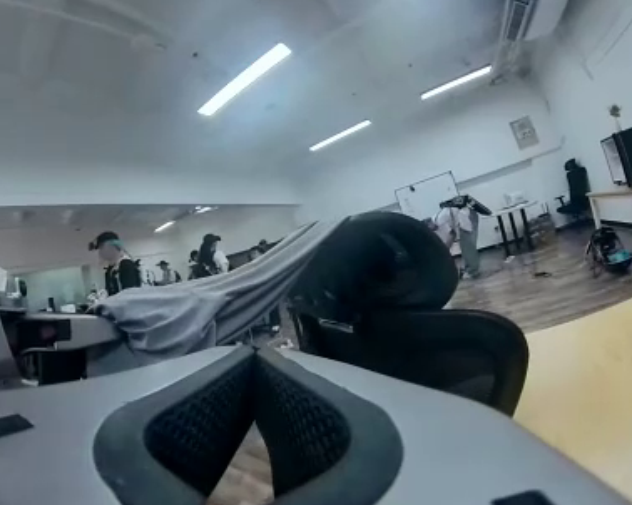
| distance from camera to the chair at [398, 280] (m) | 0.39 |
| measured distance the chair at [398, 280] to the spot at [452, 127] (m) | 5.15 |
| more distant: the spot at [346, 159] or the spot at [345, 104] | spot at [346, 159] |
